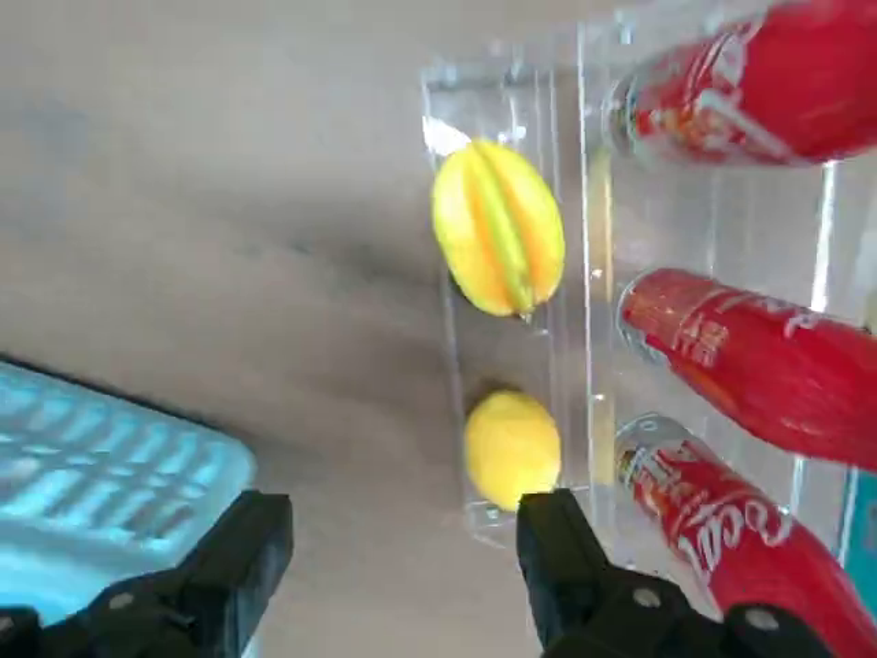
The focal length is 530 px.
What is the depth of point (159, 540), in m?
0.226
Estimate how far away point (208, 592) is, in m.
0.095
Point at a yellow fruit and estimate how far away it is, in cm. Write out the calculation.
Position in the image: (514, 450)
Edges: (467, 472), (554, 422)
Size in pixels = sqrt((554 - 467)^2 + (472 - 422)^2) = 100 px
Real size: about 6.8 cm
Distance = focal length * real size / size in pixels = 530 * 6.8 / 100 = 36.0 cm
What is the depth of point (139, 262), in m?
0.332
